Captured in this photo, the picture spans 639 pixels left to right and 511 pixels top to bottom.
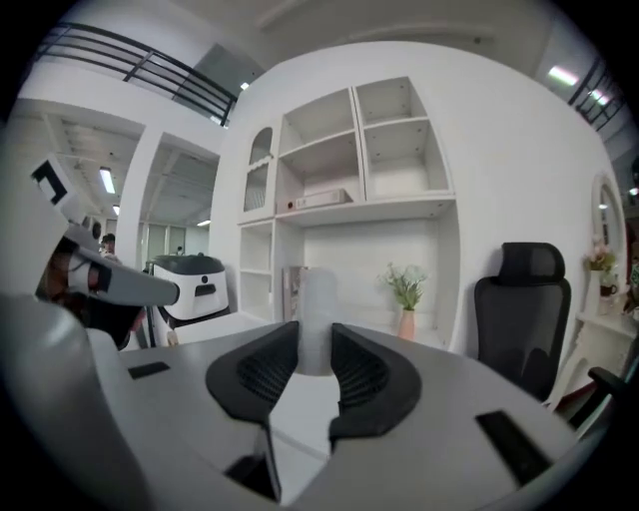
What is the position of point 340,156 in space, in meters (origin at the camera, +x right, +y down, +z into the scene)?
(0.108, -0.479, 0.678)

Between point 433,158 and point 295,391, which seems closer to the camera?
point 295,391

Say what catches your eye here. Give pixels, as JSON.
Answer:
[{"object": "small white cylinder", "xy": [317, 304]}]

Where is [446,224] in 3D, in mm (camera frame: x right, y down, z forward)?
(467, -102, 453)

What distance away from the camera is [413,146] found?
0.537 metres

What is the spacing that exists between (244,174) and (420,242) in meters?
1.028

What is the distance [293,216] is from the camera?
645 millimetres

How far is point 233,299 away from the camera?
1210mm

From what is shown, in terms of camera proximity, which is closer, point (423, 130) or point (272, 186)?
point (423, 130)

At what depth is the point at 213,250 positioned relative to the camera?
144.0 cm

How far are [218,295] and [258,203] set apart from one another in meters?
0.780

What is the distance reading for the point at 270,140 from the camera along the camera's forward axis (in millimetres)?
743

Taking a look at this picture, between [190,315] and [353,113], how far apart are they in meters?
1.449

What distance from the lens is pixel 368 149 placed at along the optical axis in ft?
1.894

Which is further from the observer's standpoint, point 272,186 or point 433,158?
point 272,186

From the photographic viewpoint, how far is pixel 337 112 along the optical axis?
0.680 meters

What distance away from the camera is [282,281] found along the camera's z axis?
713mm

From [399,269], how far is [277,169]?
2.322 ft
